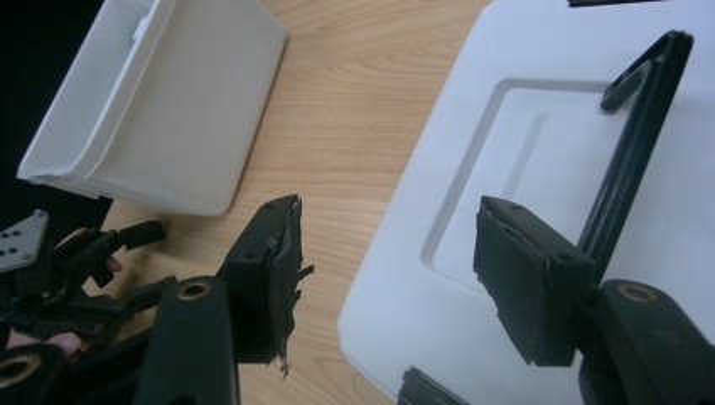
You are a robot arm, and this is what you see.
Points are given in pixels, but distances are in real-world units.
Query: What's the spatial distance between pixel (501, 316) and pixel (422, 329)?
Result: It comes to 0.090 metres.
Query: Let me check the distance from pixel (537, 124) to pixel (483, 350).
Result: Around 0.111 metres.
Query: How far does pixel (474, 184) lie from the point of view of this shot?
Result: 0.189 metres or so.
Query: how far is pixel (557, 331) from pixel (474, 184) in real life
Result: ~0.124 metres
Query: Need depth of pixel (537, 124) from the camera.
Result: Looks like 0.182 metres.
Query: So how far away from us is pixel (501, 316) in this picture?
Result: Estimated at 0.088 metres.
Query: How far is pixel (557, 331) from me, looking through this camera?
Result: Pixel (557, 331) sits about 0.072 metres away.
